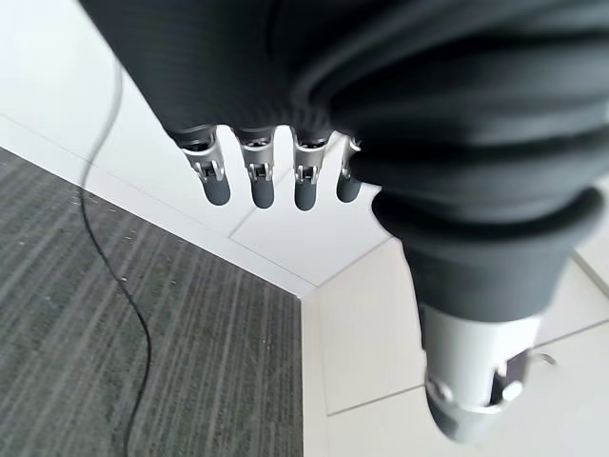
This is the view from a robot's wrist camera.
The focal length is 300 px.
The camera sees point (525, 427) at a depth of 44 cm.
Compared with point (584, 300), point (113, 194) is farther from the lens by 30 cm.
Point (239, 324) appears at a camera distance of 80 cm.
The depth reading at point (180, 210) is 82 cm.
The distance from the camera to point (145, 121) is 64 cm.
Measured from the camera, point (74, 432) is 48 cm away.
